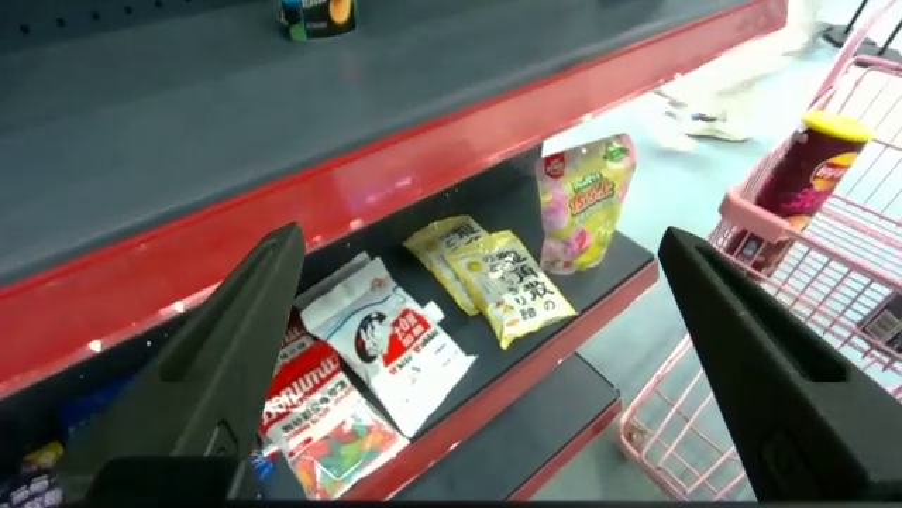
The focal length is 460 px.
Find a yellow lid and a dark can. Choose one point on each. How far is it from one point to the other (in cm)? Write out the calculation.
Yellow lid: at (832, 124), depth ~ 49.5 cm
Dark can: at (314, 23), depth ~ 35.8 cm
Offset across the image ~ 52.4 cm
Depth offset = 49.5 - 35.8 = 13.7 cm
Straight-line distance = sqrt(offset across the image**2 + depth offset**2) = sqrt(52.4**2 + 13.7**2) = 54.2 cm
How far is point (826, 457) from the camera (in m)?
0.071
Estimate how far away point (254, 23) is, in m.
0.411
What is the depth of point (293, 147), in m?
0.256
